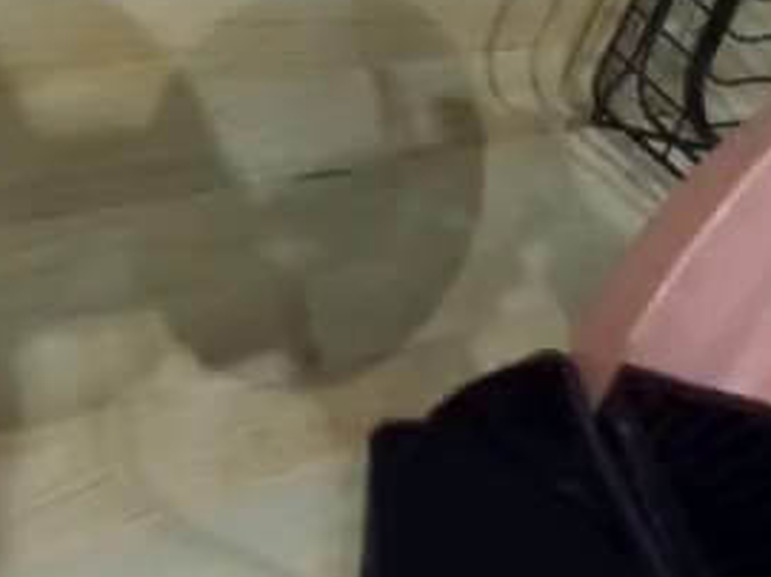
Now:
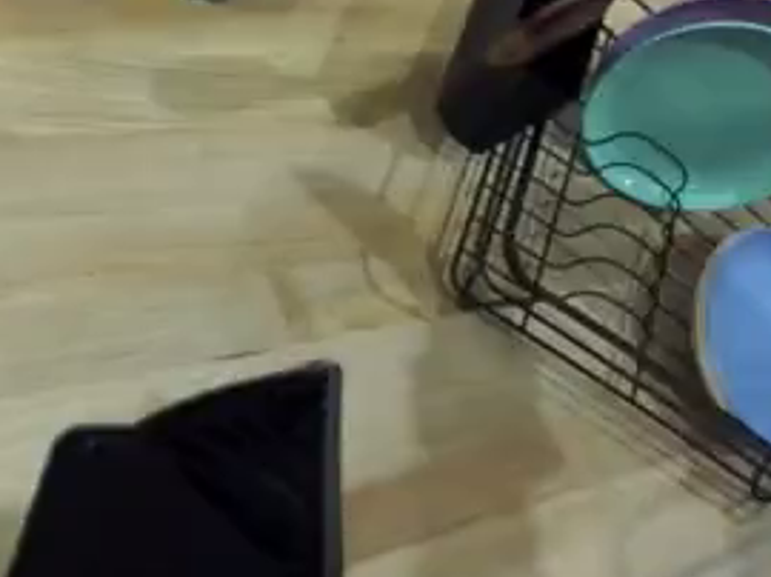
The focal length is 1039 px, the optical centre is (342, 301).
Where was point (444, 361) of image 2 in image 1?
[562, 187]
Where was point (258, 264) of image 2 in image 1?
[359, 53]
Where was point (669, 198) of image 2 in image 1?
out of view
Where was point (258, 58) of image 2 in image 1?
out of view
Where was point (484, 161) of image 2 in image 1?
out of view
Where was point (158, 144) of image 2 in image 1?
out of view
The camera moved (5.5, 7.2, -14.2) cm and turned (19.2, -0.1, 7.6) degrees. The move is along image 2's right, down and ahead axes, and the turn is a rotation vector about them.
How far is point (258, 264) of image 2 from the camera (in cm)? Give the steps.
Match in image 1: (359, 53)
Lens distortion: small
Corrected for the turn = (359, 53) rotated by (-19.2, 0.1, -7.6) degrees = (351, 405)
Shift in y = 405 - 264 = 141 px
Pixels from centre = 405 - 301 = 104 px
Depth = (focal length · move down - pixels from centre · move ahead) / shift = (1039 · 7.2 - 104 · (-14.2)) / 141 = (7480.8 - (-1476.8)) / 141 = 8957.6 / 141 = 63.5 cm
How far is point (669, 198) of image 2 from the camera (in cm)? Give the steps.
Match in image 1: out of view, so can't triangulate
Estimated depth ≈ 79.6 cm
